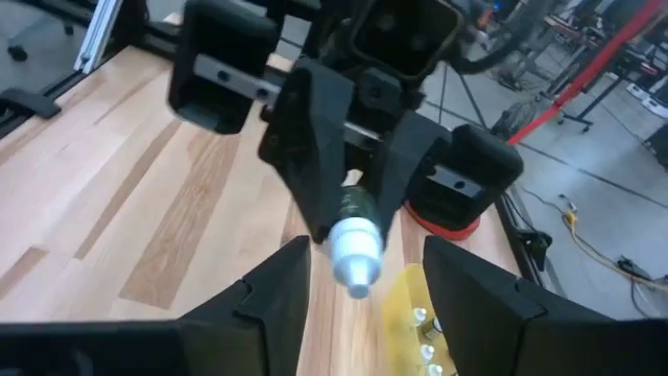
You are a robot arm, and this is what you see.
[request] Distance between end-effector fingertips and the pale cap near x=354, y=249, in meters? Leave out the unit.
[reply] 0.010
